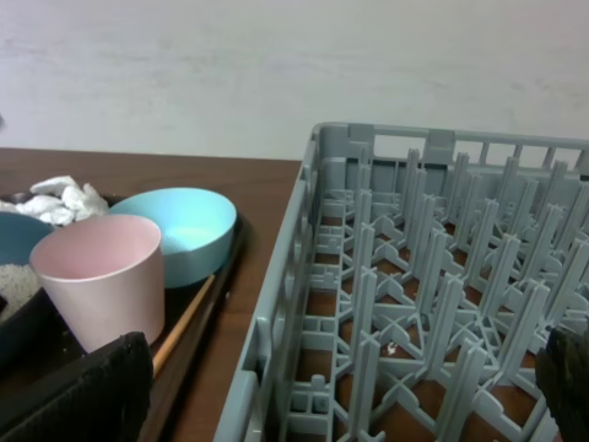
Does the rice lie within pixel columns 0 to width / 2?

Yes.

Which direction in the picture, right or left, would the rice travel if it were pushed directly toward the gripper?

Right.

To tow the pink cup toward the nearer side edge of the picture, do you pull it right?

No.

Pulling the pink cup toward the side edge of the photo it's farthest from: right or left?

Right.

